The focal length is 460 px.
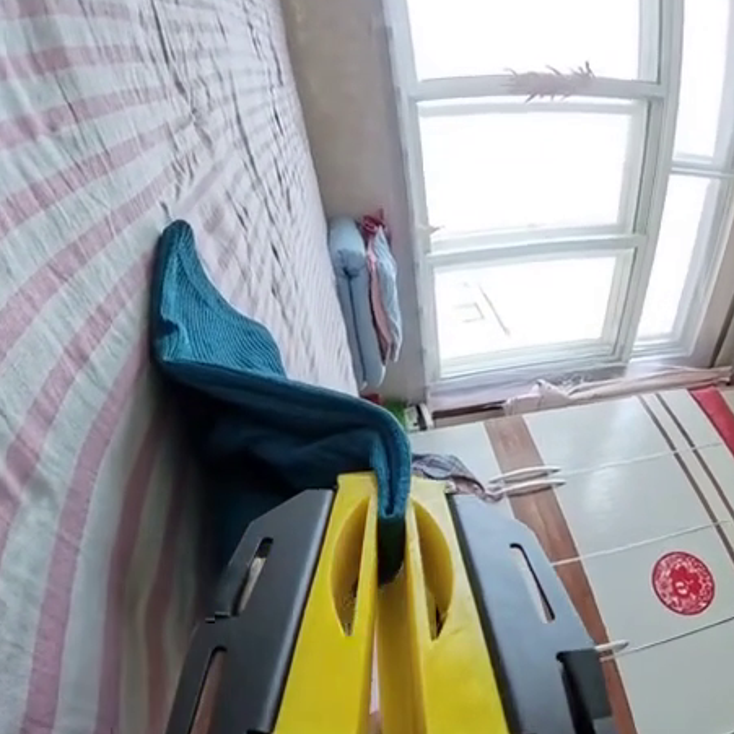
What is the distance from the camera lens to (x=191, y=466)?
1.010ft

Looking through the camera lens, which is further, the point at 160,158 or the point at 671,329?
the point at 671,329

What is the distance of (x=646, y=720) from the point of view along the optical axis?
1275 millimetres

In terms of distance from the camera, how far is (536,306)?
3.13m

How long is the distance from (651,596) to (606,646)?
0.39m

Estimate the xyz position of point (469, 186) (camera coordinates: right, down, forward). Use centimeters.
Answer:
(57.9, -107.4, 258.9)

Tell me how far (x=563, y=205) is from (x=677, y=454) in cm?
170.8

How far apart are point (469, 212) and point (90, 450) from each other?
277.6 centimetres

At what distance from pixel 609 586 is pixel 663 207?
242.6 centimetres

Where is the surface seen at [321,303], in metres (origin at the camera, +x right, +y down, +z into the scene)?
(-0.130, -0.185, 1.319)

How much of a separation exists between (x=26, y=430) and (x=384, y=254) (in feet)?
6.32

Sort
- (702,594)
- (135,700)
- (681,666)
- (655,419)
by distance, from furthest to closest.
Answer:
(655,419) > (702,594) > (681,666) > (135,700)

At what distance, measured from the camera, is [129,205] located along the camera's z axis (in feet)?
0.97

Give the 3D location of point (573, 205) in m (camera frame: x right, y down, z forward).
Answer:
(1.302, -1.095, 2.754)

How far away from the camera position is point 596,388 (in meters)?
2.97

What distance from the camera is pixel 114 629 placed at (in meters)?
0.17

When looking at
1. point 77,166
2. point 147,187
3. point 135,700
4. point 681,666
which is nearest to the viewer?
point 135,700

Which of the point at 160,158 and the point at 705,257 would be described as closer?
the point at 160,158

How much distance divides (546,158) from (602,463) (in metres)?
1.84

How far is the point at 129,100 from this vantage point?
0.31 m

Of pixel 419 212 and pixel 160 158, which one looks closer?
pixel 160 158

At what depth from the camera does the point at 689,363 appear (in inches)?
127.93

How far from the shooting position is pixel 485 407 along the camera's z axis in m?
3.08
